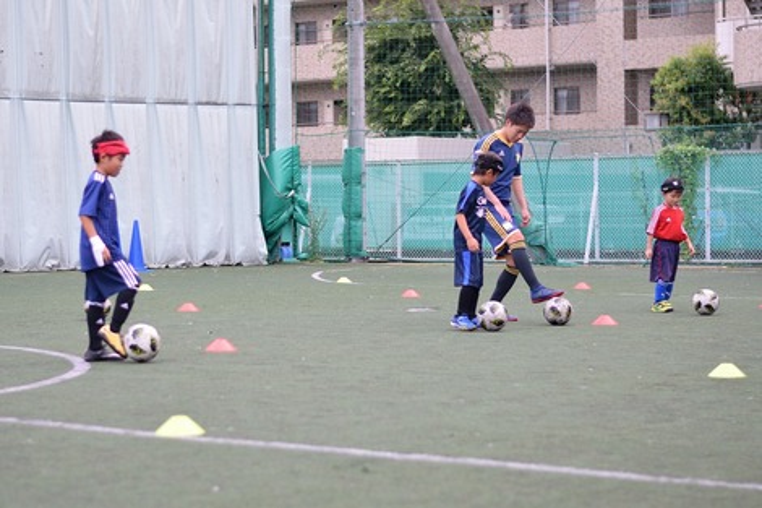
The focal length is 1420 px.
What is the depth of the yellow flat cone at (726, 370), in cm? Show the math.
Edges: (707, 375), (746, 375)
Physical size ≈ 26.8 cm
Size in the image = 746 - 707 = 39 px
Distance = focal length · physical size / size in the image = 1420 · 26.8 / 39 = 975.8 cm
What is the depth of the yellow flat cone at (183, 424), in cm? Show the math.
Edges: (155, 431), (205, 431)
Physical size ≈ 26.1 cm
Size in the image = 205 - 155 = 50 px
Distance = focal length · physical size / size in the image = 1420 · 26.1 / 50 = 741.2 cm
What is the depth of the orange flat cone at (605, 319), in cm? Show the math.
Edges: (592, 322), (618, 323)
Physical size ≈ 24.8 cm
Size in the image = √((618 - 592)² + (323 - 322)²) = 26 px
Distance = focal length · physical size / size in the image = 1420 · 24.8 / 26 = 1354.5 cm
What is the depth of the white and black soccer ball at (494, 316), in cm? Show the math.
Edges: (476, 315), (508, 315)
Physical size ≈ 28.8 cm
Size in the image = 508 - 476 = 32 px
Distance = focal length · physical size / size in the image = 1420 · 28.8 / 32 = 1278.0 cm
